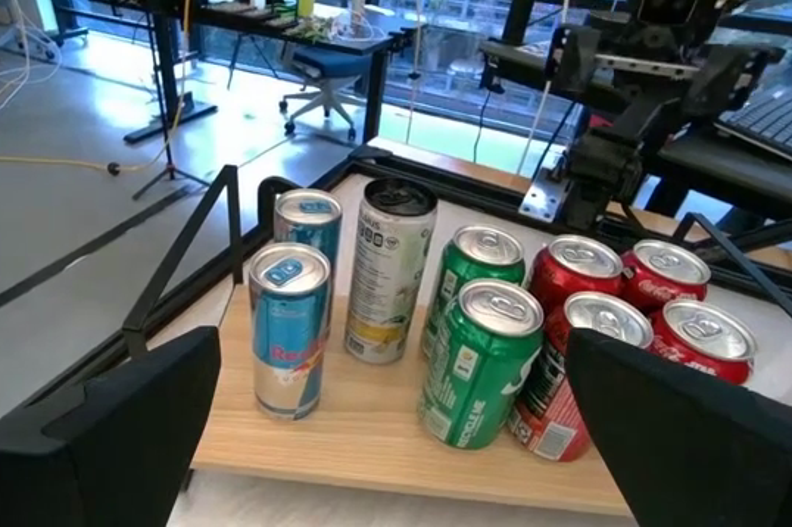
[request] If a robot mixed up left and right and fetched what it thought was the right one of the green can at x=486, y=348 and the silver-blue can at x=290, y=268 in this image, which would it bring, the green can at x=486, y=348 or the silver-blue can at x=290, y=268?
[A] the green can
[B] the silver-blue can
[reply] B
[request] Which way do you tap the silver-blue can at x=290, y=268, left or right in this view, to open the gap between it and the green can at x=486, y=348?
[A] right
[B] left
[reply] B
